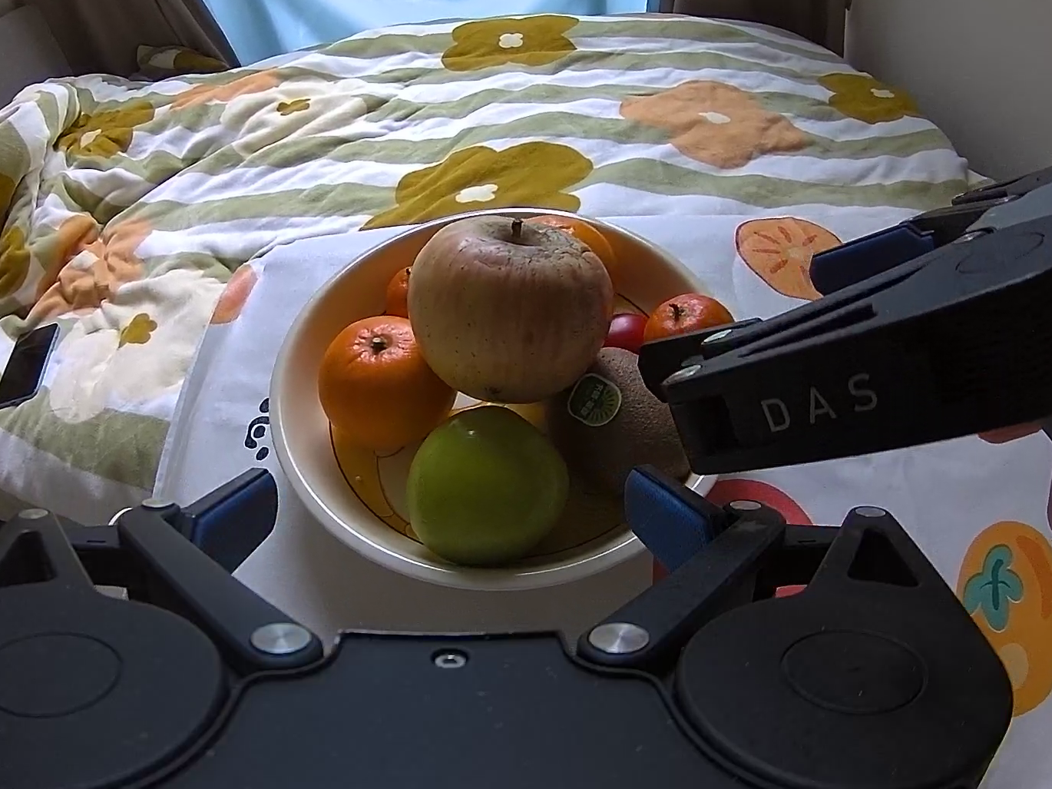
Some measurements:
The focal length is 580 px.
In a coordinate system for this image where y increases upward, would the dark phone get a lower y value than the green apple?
no

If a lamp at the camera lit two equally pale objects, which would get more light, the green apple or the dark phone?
the green apple

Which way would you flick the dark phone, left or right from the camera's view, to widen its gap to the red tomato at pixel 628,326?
left

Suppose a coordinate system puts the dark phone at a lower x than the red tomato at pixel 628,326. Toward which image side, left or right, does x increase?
right

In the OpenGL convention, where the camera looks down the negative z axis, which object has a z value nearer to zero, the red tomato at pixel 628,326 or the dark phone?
the red tomato

